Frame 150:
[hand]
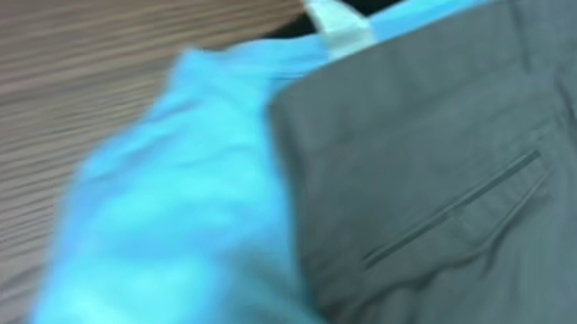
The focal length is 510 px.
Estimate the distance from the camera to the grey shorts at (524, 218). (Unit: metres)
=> around 0.273 m
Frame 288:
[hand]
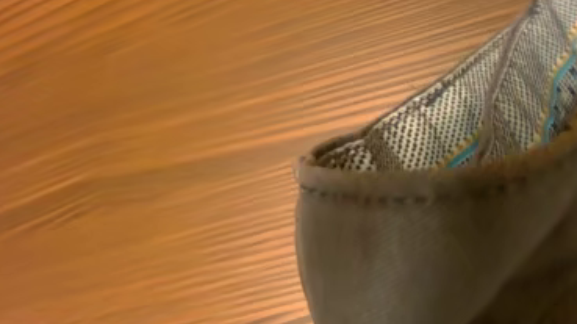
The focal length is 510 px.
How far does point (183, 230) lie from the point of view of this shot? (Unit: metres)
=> around 0.297 m
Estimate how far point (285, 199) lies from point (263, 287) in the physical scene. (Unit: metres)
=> around 0.049 m
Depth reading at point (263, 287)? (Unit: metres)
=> around 0.278 m
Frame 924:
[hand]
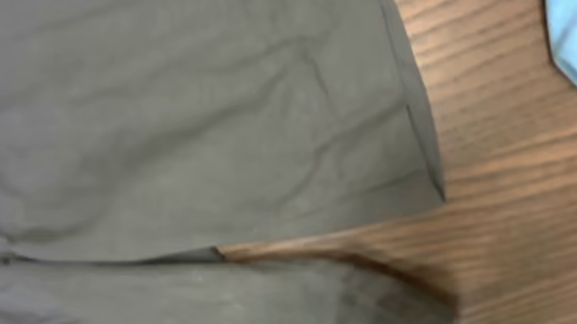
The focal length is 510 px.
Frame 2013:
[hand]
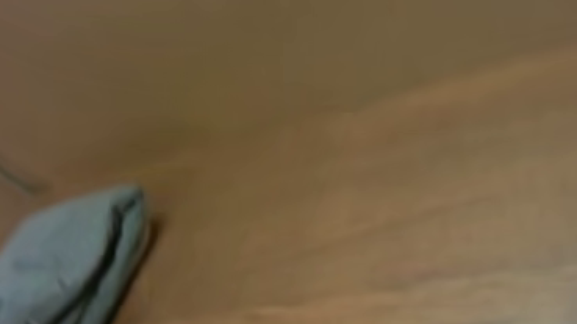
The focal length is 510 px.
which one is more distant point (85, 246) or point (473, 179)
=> point (85, 246)
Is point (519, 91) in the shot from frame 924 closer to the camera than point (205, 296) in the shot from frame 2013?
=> yes
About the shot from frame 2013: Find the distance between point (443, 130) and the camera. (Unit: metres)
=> around 0.706 m
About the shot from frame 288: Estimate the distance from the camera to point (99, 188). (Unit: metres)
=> around 0.318 m
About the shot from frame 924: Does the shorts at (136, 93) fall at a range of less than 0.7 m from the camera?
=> yes
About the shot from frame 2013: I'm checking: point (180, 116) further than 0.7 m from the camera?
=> yes
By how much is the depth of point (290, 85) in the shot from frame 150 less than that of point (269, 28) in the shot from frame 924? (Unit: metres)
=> 0.050 m
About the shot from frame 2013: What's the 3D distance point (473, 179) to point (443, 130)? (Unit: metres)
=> around 0.109 m
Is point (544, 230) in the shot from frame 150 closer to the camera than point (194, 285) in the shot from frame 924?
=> yes
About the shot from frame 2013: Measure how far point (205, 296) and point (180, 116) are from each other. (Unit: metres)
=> around 0.367 m
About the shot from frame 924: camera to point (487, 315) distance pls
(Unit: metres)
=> around 0.283 m
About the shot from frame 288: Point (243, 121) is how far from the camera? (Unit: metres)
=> around 0.290 m
